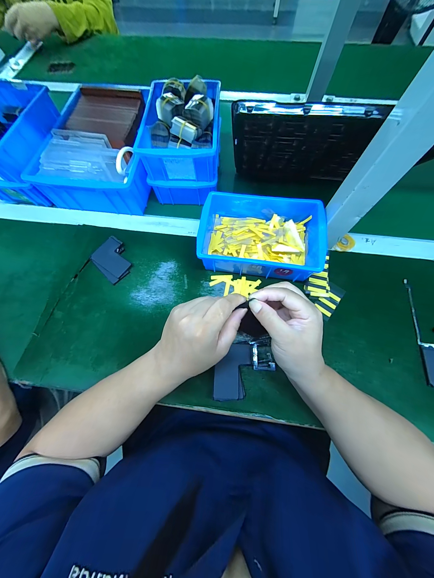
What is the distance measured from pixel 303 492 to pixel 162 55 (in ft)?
3.90

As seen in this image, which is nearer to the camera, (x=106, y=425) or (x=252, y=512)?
(x=252, y=512)

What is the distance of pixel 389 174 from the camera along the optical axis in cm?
23.1

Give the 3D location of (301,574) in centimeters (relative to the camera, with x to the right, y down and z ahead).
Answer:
(6.6, 22.3, 15.5)

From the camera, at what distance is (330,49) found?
448 millimetres

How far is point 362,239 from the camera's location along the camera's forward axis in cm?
39.0

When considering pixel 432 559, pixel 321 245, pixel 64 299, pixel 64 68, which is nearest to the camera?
pixel 432 559

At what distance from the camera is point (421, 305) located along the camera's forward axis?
13.37 inches

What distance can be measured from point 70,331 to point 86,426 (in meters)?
0.17

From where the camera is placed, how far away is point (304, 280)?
13.65 inches

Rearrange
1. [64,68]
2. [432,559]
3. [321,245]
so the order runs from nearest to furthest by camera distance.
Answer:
[432,559] < [321,245] < [64,68]

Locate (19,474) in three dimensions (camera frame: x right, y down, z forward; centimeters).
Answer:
(-20.9, 19.7, 21.0)

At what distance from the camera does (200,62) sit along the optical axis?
74.0 centimetres

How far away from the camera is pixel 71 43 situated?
0.69 meters

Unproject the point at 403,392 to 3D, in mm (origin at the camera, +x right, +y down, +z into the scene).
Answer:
(280, 156, 299)

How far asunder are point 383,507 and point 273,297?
0.906ft

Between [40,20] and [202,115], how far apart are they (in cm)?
85.0

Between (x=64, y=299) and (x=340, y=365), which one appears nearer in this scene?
(x=340, y=365)

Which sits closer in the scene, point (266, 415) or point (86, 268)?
point (266, 415)

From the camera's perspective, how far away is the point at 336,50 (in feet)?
1.46

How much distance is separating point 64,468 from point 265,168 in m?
0.58

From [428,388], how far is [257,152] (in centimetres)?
46.7

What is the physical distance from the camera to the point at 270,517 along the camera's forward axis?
18.2 centimetres
